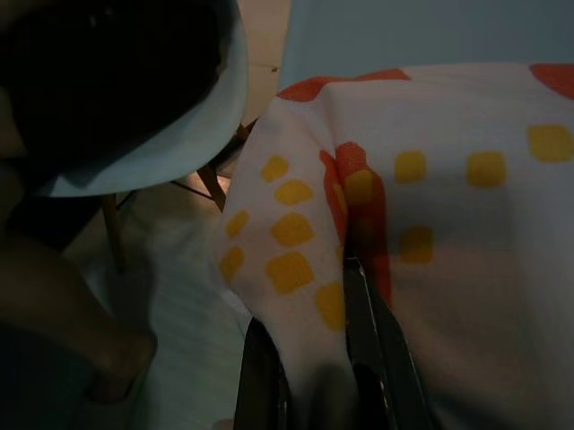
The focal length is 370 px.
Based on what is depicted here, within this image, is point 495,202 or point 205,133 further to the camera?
point 205,133

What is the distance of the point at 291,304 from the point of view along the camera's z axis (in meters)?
0.065

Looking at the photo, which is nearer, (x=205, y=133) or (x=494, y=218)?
(x=494, y=218)

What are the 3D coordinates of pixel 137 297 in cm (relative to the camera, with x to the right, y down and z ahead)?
(-35.3, 19.8, 85.0)

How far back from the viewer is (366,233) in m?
0.090

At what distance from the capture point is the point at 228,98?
568 mm

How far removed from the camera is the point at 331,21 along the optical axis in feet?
1.142

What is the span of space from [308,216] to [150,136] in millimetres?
531

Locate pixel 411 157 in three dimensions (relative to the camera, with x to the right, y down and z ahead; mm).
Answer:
(30, -14, 89)

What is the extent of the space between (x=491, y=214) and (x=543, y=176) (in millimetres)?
12

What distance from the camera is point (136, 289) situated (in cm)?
86.0

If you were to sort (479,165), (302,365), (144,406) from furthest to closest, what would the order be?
(144,406), (479,165), (302,365)

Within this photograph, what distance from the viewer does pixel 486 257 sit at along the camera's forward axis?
0.079 m

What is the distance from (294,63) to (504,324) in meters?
0.354

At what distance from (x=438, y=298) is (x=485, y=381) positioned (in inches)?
0.70

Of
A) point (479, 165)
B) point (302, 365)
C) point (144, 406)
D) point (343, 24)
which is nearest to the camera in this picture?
point (302, 365)

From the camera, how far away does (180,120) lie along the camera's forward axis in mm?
559

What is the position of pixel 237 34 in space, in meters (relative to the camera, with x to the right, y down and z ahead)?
(-0.086, -0.303, 0.612)

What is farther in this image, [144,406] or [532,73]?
[144,406]

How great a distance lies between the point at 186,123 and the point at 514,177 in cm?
53.5

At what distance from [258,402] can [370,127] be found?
0.069 m

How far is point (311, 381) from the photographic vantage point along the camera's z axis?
0.198ft

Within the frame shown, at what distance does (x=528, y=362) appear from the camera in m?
0.070
